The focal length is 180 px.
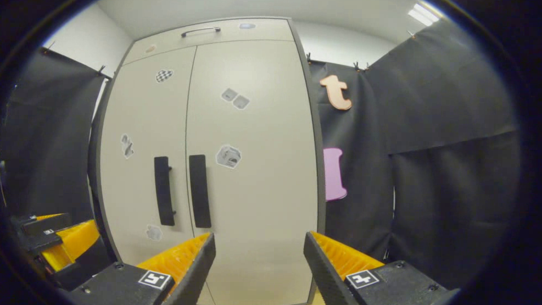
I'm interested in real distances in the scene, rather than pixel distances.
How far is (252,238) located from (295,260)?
4.47 inches

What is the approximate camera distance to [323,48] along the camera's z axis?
1.042 m

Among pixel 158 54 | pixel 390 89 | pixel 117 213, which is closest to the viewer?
pixel 117 213

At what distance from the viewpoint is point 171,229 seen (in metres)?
0.291

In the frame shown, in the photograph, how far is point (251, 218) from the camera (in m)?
0.305

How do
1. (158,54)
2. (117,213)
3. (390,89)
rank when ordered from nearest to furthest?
(117,213)
(158,54)
(390,89)

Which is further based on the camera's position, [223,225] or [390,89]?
[390,89]

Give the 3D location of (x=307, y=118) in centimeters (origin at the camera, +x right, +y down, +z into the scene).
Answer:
(7.3, -7.6, 34.0)

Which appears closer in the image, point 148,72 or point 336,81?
point 148,72

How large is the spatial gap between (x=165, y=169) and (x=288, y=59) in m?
0.374

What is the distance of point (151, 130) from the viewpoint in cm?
30.8

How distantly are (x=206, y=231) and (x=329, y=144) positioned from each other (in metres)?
0.801

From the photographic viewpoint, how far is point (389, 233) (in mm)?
874

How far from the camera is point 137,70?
32.2cm

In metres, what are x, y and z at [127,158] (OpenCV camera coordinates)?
(-0.313, 0.007, 0.292)

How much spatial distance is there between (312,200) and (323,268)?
0.778ft

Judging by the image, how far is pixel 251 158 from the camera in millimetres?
319

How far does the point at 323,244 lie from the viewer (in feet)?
0.386

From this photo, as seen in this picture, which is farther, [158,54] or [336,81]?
[336,81]

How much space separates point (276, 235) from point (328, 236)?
2.323 ft

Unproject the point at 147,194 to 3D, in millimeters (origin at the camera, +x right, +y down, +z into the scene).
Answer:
(-257, 94, 291)

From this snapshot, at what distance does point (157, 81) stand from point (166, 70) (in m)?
0.039

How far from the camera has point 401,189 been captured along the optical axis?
33.75 inches
